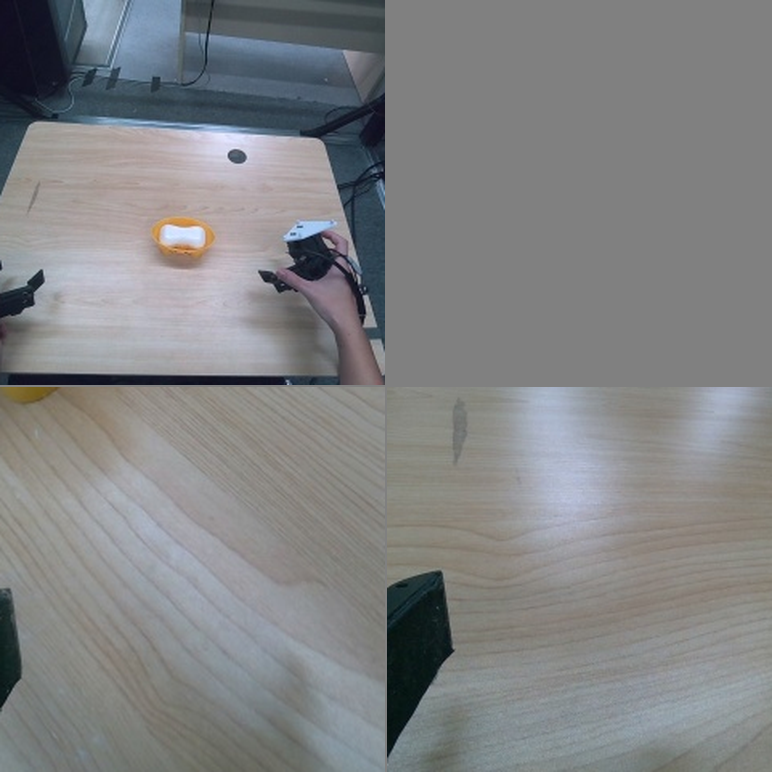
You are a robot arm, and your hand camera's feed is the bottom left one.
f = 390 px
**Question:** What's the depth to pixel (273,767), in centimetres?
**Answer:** 13.0 centimetres.

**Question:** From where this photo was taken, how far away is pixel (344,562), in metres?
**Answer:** 0.155 metres.

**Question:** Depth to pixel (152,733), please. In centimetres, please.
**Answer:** 13.3 centimetres.

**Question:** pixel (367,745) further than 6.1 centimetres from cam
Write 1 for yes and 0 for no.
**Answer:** 1

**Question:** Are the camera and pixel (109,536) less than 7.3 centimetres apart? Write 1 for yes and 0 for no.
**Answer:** 0

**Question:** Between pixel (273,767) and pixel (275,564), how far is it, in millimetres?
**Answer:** 73 millimetres.

